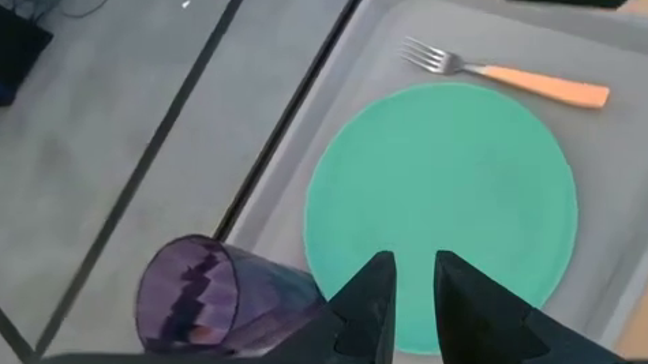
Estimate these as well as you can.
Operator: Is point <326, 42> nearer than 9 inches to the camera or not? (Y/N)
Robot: N
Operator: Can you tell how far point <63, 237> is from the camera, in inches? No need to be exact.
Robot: Around 82 inches.
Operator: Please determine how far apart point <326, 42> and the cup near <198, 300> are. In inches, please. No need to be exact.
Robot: Best guess: 12 inches.
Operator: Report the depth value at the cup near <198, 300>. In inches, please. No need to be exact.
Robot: Roughly 14 inches.
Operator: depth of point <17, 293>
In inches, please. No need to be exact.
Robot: Depth: 85 inches.
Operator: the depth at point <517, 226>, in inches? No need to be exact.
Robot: 14 inches, roughly.
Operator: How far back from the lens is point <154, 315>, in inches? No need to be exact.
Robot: 13 inches from the camera.
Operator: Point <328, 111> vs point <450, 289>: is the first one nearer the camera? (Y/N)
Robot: N
